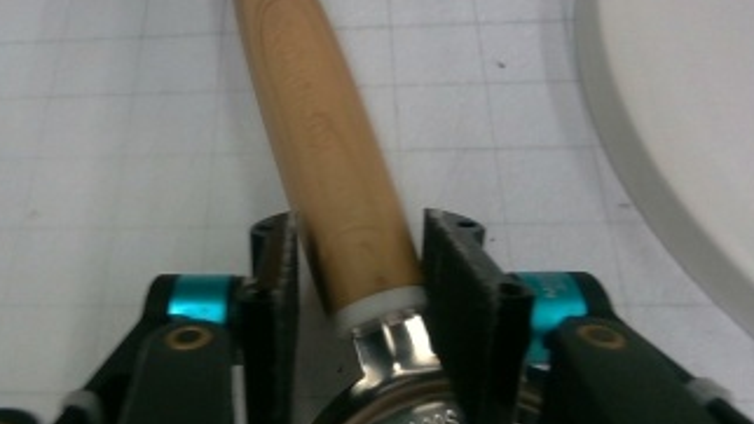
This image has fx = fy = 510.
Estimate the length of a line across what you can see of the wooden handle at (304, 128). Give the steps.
Physical size ~ 2.3 cm
Edges: (270, 140), (364, 109)
Apparent size = sqrt((364 - 270)**2 + (140 - 109)**2) = 99 px
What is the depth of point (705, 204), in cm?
10.5
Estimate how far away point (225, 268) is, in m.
0.119
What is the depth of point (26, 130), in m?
0.138
